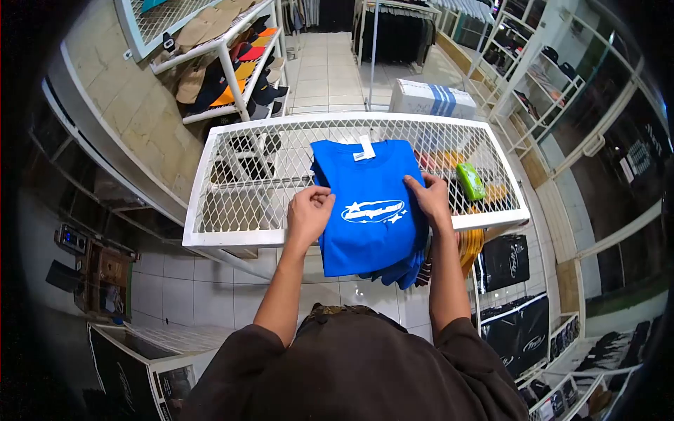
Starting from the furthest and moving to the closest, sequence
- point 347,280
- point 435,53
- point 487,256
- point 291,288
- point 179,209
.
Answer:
point 435,53 → point 347,280 → point 487,256 → point 179,209 → point 291,288

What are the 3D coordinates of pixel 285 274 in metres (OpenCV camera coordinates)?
(-0.110, 0.111, 0.346)

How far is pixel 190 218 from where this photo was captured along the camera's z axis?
0.450 meters

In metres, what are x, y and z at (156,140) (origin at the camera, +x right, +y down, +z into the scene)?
(-0.635, -0.227, 0.470)

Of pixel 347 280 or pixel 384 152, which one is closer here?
pixel 384 152

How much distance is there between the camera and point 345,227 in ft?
1.475

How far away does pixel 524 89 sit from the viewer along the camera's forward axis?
1.535 meters

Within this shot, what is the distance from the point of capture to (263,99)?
3.145 ft

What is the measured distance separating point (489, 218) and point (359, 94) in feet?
7.047

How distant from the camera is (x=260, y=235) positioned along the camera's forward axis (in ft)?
1.446

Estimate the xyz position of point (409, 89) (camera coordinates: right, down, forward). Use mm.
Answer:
(413, -822, 1282)

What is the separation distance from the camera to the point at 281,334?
1.112 feet

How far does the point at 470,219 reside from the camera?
0.489 m

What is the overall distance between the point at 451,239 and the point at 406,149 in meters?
0.263

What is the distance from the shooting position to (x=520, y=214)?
0.500 m

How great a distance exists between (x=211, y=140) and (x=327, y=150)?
380 millimetres

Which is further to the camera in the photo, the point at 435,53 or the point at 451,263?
the point at 435,53

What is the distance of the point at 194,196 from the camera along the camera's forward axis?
0.475 m

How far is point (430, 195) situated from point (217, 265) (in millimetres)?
1551

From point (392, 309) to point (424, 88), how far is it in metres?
1.562

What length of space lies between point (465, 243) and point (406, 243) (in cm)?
37.8

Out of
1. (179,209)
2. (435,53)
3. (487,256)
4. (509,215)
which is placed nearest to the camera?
(509,215)

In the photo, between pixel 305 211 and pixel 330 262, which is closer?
pixel 305 211
